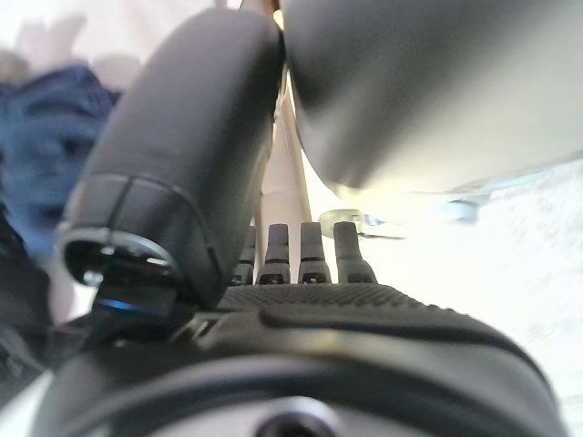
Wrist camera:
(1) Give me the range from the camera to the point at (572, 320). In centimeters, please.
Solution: About 49.5 cm.
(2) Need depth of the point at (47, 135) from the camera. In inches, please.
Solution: About 11.9 in.
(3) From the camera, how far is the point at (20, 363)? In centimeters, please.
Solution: About 28.5 cm.
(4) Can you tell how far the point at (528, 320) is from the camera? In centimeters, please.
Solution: About 51.8 cm.
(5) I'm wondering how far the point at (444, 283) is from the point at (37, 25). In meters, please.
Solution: About 0.832 m.
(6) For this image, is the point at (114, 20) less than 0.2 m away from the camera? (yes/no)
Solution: No.
